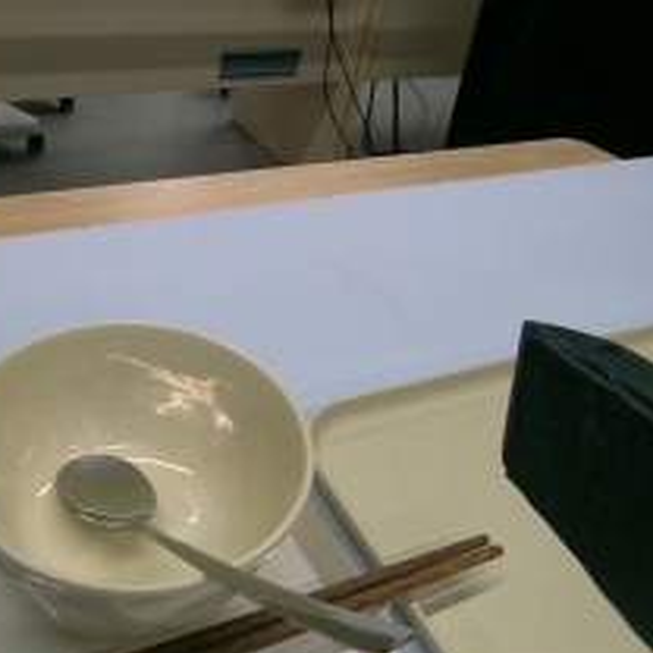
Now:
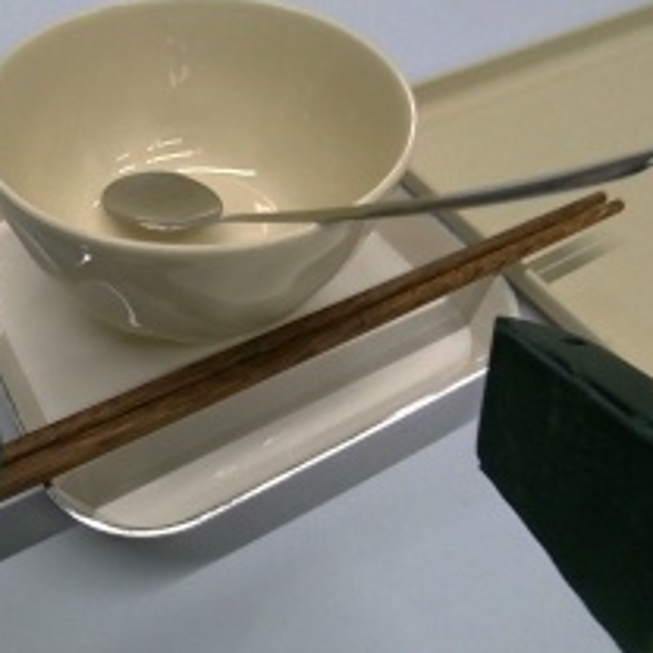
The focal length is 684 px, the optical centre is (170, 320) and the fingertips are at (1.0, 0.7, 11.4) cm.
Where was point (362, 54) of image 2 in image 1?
[280, 401]
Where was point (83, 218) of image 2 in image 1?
[36, 496]
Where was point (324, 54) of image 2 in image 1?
[253, 391]
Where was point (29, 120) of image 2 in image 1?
[8, 408]
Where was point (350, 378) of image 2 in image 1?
out of view
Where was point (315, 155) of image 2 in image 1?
[239, 471]
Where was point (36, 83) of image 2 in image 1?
[15, 383]
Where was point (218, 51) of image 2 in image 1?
[170, 370]
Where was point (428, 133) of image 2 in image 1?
[352, 442]
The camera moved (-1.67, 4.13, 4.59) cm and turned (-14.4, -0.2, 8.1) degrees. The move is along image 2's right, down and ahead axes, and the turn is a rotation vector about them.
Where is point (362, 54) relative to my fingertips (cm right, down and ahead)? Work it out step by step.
In image 1: (280, 401)
Lens distortion: small
Without the rotation = (280, 401) rotated by (14.4, 0.2, -8.1) degrees = (281, 212)
Shift in y = 212 - 54 = 158 px
Pixels from centre = 212 - 320 = -108 px
Depth = (focal length * move down - pixels from centre * move ahead) / shift = (684 * 4.13 - (-108) * 4.59) / 158 = (2824.92 - (-495.72)) / 158 = 3320.64 / 158 = 21.0 cm
Right of the camera = (x - centre x) * depth / focal length = (362 - 170) * 21.0 / 684 = 5.9 cm
Down from the camera = (y - centre y) * depth / focal length = (54 - 320) * 21.0 / 684 = -8.2 cm
Offset = (right, down, depth) - fingertips = (5.9, -8.2, 21.0) - (1.0, 0.7, 11.4) = (4.9, -8.9, 9.6) cm
Between the fingers? no
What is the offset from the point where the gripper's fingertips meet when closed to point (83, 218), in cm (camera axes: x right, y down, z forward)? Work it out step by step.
In image 1: (36, 496)
Lens distortion: small
Without the rotation = (36, 496) rotated by (14.4, 0.2, -8.1) degrees = (56, 337)
Shift in y = 337 - 218 = 119 px
Pixels from centre = 337 - 320 = 17 px
Depth = (focal length * move down - pixels from centre * move ahead) / shift = (684 * 4.13 - 17 * 4.59) / 119 = (2824.92 - 78.03) / 119 = 2746.89 / 119 = 23.1 cm
Right of the camera = (x - centre x) * depth / focal length = (83 - 170) * 23.1 / 684 = -2.9 cm
Down from the camera = (y - centre y) * depth / focal length = (218 - 320) * 23.1 / 684 = -3.4 cm
Offset = (right, down, depth) - fingertips = (-2.9, -3.4, 23.1) - (1.0, 0.7, 11.4) = (-3.9, -4.1, 11.7) cm
Between the fingers? no
